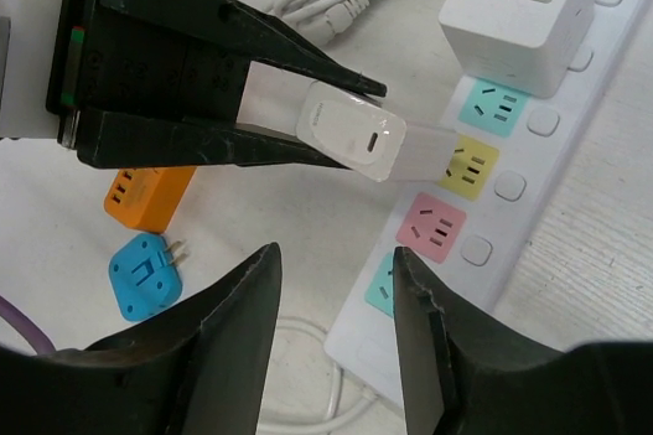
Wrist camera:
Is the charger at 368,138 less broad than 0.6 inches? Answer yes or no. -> No
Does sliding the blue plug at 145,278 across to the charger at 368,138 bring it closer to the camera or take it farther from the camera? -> Closer
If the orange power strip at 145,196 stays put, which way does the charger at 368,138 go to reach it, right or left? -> Left
